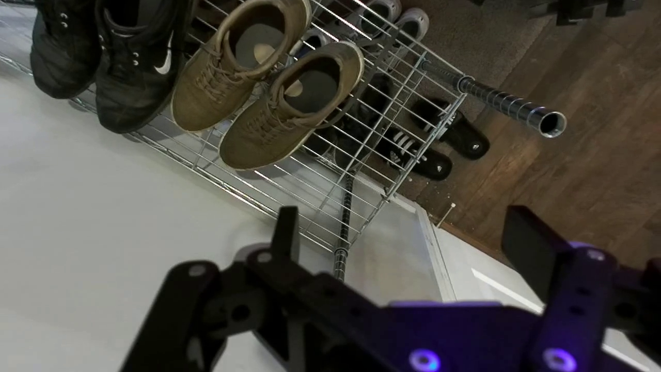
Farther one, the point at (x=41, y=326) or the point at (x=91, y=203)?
The point at (x=91, y=203)
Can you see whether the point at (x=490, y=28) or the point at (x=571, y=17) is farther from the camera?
The point at (x=490, y=28)
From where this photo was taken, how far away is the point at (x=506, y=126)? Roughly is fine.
141 cm
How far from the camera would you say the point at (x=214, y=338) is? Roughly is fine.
11 cm
